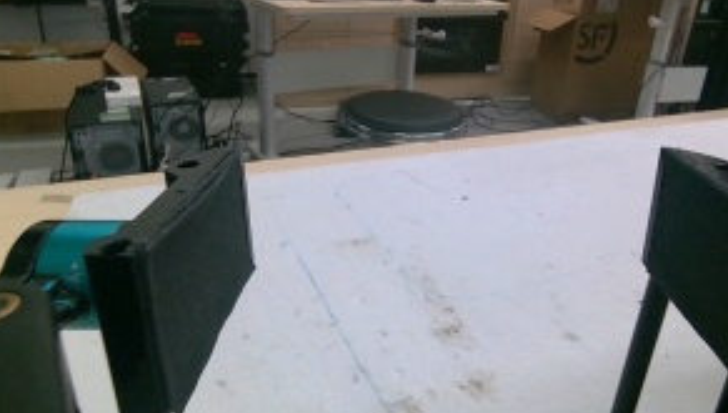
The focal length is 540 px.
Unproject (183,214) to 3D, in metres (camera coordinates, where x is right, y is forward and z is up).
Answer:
(-0.025, 0.078, -0.001)

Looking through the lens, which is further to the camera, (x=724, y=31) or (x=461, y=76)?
(x=461, y=76)

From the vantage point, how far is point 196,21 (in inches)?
102.94

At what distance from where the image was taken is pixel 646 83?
2241 mm

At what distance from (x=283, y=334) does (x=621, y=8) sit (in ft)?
8.984

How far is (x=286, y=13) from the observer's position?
1.417 meters

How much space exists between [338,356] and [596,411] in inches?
4.72

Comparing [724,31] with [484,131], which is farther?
[484,131]

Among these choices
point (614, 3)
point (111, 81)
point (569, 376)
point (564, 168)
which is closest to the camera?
point (569, 376)

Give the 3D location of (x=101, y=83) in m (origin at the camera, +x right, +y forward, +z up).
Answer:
(-0.771, 1.629, 0.364)

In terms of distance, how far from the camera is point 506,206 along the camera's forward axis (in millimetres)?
417

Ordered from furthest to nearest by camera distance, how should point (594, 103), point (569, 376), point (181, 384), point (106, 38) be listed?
point (106, 38) → point (594, 103) → point (569, 376) → point (181, 384)

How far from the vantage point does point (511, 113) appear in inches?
108.98

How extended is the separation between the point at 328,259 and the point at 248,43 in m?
2.553

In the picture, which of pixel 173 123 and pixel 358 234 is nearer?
pixel 358 234

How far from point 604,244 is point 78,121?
1404 millimetres

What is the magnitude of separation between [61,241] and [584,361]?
0.823ft

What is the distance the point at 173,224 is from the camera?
0.075m

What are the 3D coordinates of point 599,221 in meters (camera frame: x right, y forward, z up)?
(0.177, 0.398, -0.011)

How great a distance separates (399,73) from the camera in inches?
84.14

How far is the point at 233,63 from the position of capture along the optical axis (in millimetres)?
2711

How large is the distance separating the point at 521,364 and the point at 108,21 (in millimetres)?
3059

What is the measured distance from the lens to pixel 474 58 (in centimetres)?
290.8
